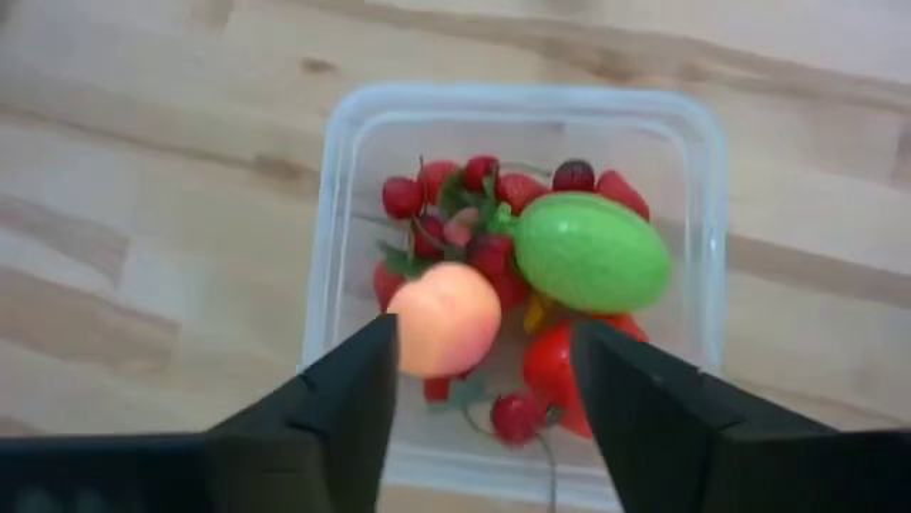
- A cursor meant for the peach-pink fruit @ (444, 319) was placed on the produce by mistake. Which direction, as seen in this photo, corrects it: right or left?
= left
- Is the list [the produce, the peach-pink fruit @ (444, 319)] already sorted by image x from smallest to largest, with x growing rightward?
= no
